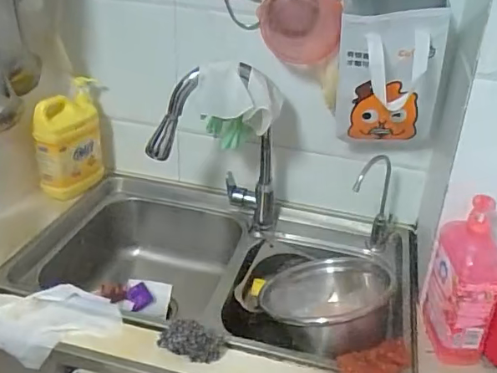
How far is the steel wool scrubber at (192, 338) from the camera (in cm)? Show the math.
Endpoints: (165, 328), (224, 354)
Actual size: about 10.4 cm
Size in pixels = sqrt((224 - 165)^2 + (354 - 328)^2) = 64 px
Focal length: about 480 px
Distance = focal length * actual size / size in pixels = 480 * 10.4 / 64 = 78.0 cm
